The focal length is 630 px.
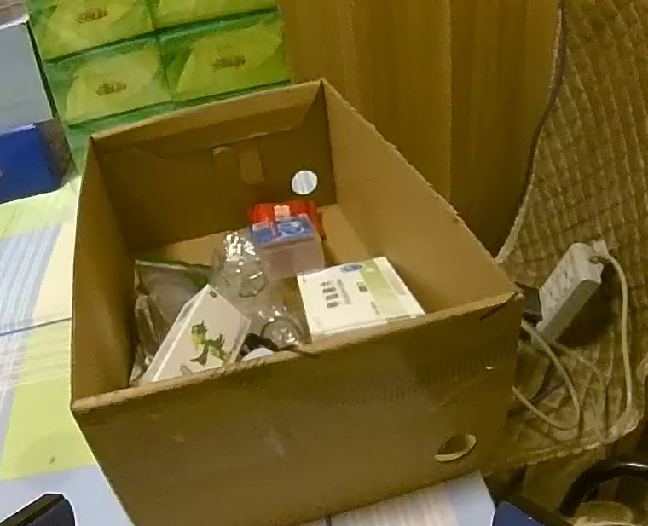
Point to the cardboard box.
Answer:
[286, 430]

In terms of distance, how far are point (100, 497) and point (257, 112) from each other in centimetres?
34.2

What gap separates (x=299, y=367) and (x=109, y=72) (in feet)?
1.664

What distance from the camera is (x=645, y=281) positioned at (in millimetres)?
739

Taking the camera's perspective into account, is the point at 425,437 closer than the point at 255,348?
Yes

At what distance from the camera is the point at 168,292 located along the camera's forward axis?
46.7cm

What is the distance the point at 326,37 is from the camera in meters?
0.901

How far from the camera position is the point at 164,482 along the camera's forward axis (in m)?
0.290

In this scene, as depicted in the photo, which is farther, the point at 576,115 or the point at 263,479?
the point at 576,115

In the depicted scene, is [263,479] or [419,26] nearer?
[263,479]

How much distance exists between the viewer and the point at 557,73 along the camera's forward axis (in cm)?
89.3

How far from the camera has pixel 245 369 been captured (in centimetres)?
26.6

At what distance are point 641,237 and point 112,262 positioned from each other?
24.89 inches

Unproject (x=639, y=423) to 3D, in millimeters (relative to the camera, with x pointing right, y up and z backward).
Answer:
(412, -194, -736)

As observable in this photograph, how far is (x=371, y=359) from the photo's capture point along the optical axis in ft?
0.927

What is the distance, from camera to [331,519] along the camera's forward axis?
34.2cm

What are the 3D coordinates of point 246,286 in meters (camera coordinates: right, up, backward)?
(-0.052, -0.015, -0.430)

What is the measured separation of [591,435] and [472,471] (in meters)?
0.477
